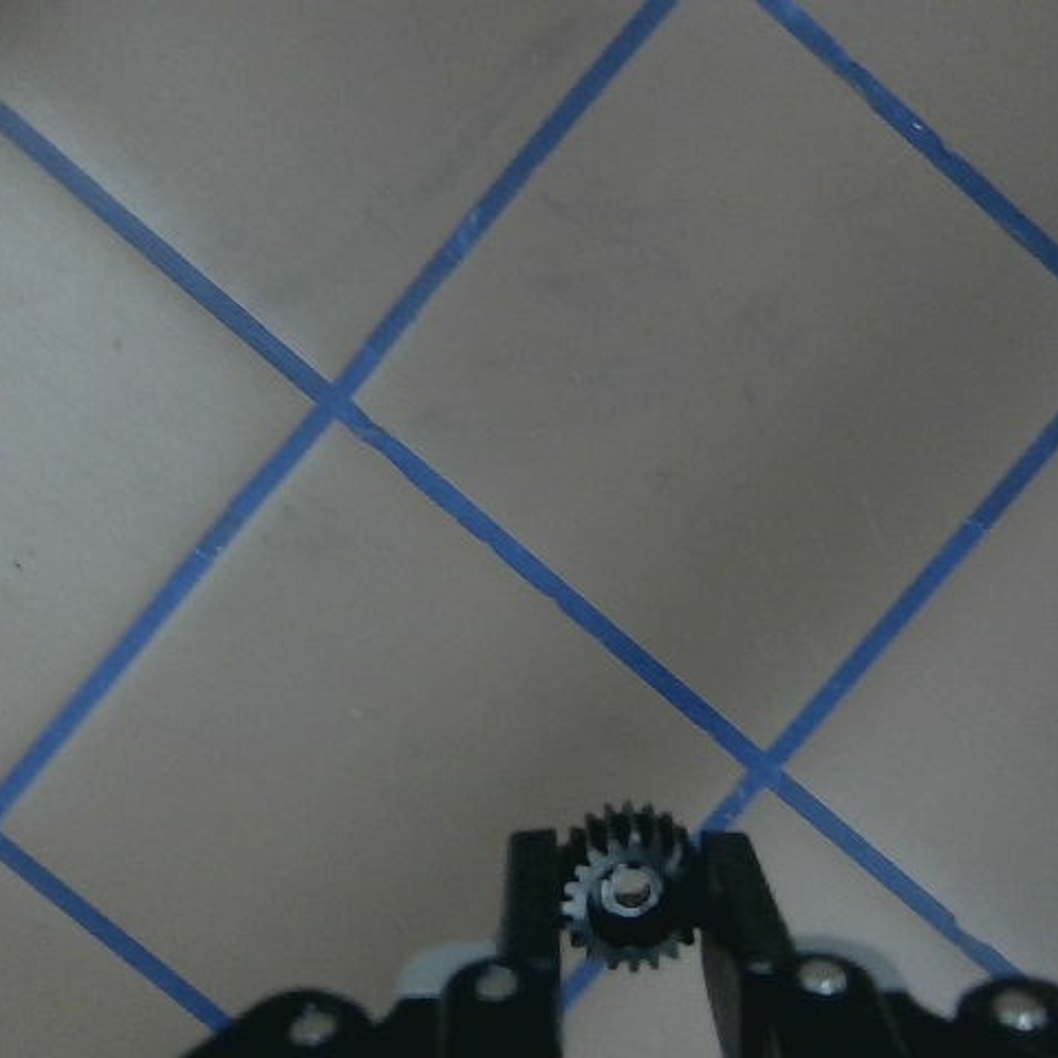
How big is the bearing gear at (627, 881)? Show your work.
Real size ≈ 2.1 cm
Opposite edges: (625, 961), (629, 803)
Size in the image = √((629 - 625)² + (961 - 803)²) = 158 px
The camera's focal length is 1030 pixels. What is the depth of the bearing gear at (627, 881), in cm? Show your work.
Depth = focal length × real size / size in the image = 1030 × 2.1 / 158 = 13.7 cm
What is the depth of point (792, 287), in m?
0.423
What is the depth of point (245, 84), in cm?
41.5
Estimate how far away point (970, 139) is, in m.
0.419
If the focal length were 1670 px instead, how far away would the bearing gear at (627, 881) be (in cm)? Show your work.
Depth = focal length × real size / size in the image = 1670 × 2.1 / 158 = 22.2 cm
